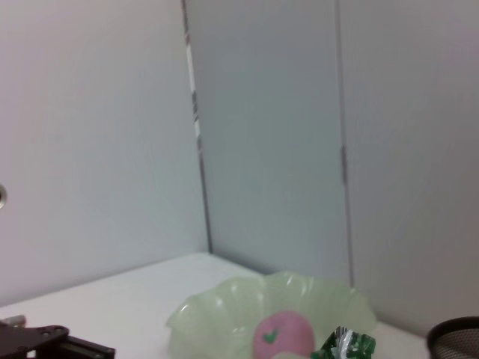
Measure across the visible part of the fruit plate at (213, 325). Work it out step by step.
Physical span: about 21.2 cm
Edges: (169, 327), (367, 302)
Span in pixels = sqrt((367 - 169)^2 + (327 - 302)^2) = 200 px
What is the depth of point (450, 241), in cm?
47.1
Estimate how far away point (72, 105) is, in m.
0.775
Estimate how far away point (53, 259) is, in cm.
79.2
